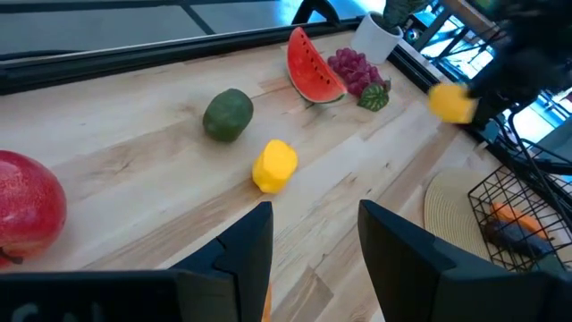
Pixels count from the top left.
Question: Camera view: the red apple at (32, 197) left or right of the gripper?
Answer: The answer is left.

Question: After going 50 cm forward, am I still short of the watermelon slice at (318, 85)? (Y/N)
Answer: N.

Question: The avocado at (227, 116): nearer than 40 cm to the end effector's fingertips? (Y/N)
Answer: Y.

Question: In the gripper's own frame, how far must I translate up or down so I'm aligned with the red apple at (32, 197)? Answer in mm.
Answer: Move 30 mm down.

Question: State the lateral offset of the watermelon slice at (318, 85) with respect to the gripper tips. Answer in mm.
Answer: Looks like 35 mm right.

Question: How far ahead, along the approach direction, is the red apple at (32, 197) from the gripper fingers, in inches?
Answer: The red apple at (32, 197): 2.9 in.

